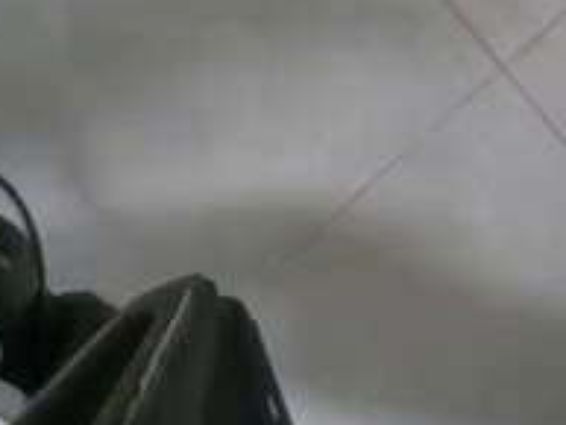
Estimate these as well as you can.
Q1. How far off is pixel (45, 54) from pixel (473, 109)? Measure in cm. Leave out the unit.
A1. 26.8

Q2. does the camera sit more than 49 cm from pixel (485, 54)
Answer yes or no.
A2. Yes.

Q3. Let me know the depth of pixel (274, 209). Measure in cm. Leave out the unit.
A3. 71.3

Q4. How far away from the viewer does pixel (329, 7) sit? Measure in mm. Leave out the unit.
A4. 616

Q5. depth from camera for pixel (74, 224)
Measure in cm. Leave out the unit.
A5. 70.9

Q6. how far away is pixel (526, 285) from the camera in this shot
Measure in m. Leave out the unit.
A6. 0.768

